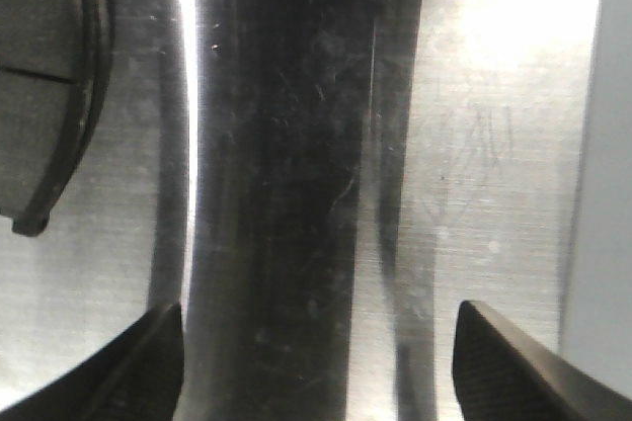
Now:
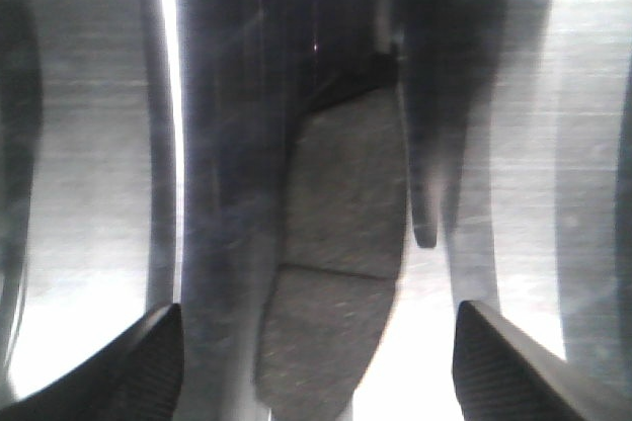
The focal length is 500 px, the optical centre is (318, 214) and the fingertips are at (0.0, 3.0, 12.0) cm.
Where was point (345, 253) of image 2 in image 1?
[30, 55]
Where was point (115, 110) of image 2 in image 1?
out of view
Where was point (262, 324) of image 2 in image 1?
out of view
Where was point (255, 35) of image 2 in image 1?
out of view
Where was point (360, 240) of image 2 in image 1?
[38, 45]
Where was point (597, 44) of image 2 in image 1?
out of view
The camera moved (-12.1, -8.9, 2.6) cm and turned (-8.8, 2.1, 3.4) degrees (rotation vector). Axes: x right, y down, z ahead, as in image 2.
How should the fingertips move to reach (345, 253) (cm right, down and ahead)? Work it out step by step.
In image 1: (30, 55)
Lens distortion: small
Corrected for the turn = (30, 55) rotated by (8.8, -2.1, -3.4) degrees = (-26, -20)
Parallax in x = -26 - 345 = -371 px
Pixels from centre = -26 - 318 = -344 px
Depth = (focal length · move right - pixels from centre · move ahead) / parallax = (500 · (-12.1) - (-344) · 2.6) / (-371) = (-6050 - (-894.4)) / (-371) = -5155.6 / (-371) = 13.9 cm
Right of the camera = (x - centre x) · depth / focal length = (345 - 318) · 13.9 / 500 = 0.8 cm
Down from the camera = (y - centre y) · depth / focal length = (253 - 214) · 13.9 / 500 = 1.1 cm
Offset = (right, down, depth) - fingertips = (0.8, 1.1, 13.9) - (0.0, 3.0, 12.0) = (0.8, -1.9, 1.9) cm
Between the fingers? no
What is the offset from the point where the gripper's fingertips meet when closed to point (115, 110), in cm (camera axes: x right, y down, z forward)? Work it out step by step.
In image 1: out of view, so can't triangulate
Depth by eye ≈ 14.3 cm
Right of the camera = (x - centre x) · depth / focal length = (115 - 318) · 14.3 / 500 = -5.8 cm
Down from the camera = (y - centre y) · depth / focal length = (110 - 214) · 14.3 / 500 = -3.0 cm
Offset = (right, down, depth) - fingertips = (-5.8, -3.0, 14.3) - (0.0, 3.0, 12.0) = (-5.8, -6.0, 2.3) cm
Between the fingers? no
